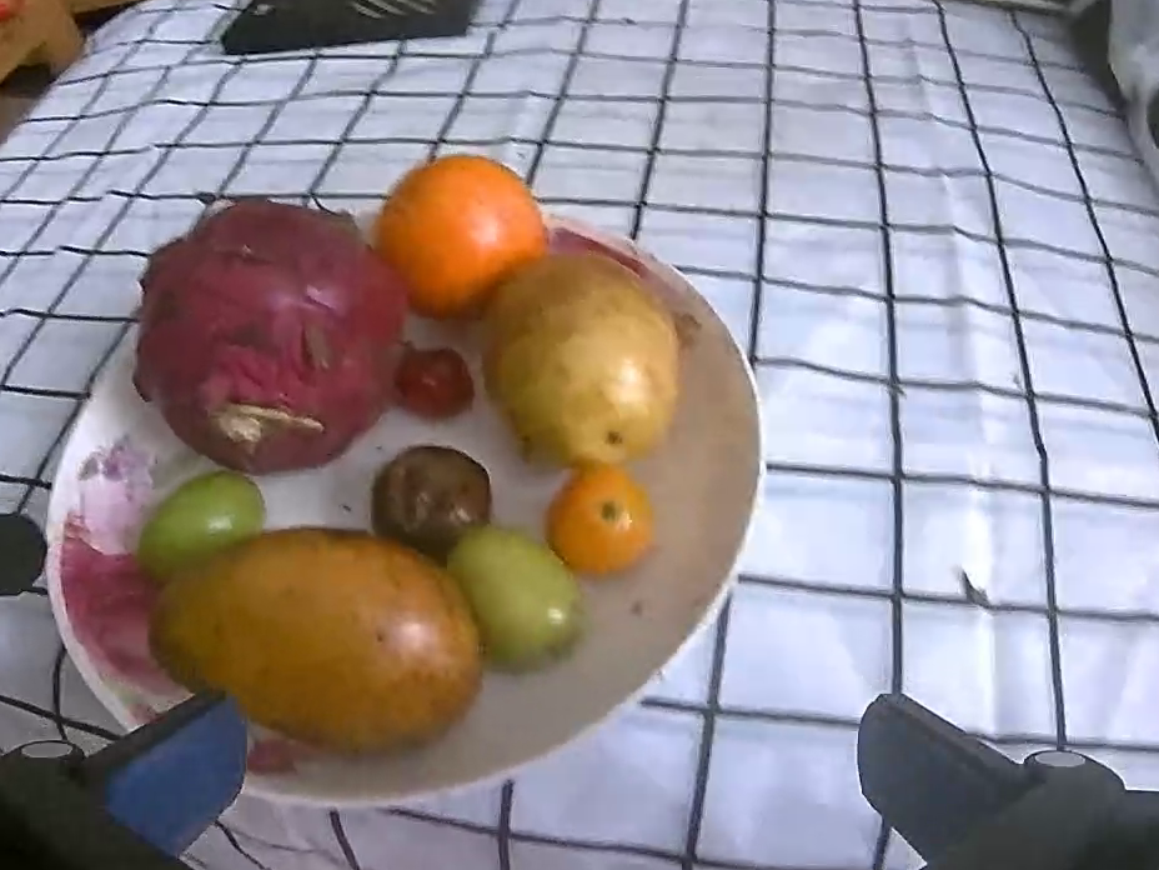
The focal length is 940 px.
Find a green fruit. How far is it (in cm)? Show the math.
Pixel: (521, 594)
Edges: (489, 526), (550, 659)
Span in pixels = √((550 - 489)² + (659 - 526)²) = 146 px
True span ≈ 3.5 cm
Distance = focal length · true span / span in pixels = 940 · 3.5 / 146 = 22.5 cm
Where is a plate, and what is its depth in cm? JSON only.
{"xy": [119, 458], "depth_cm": 26.7}
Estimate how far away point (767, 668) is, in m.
0.23
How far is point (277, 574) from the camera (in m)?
0.19
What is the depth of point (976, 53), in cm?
40.9
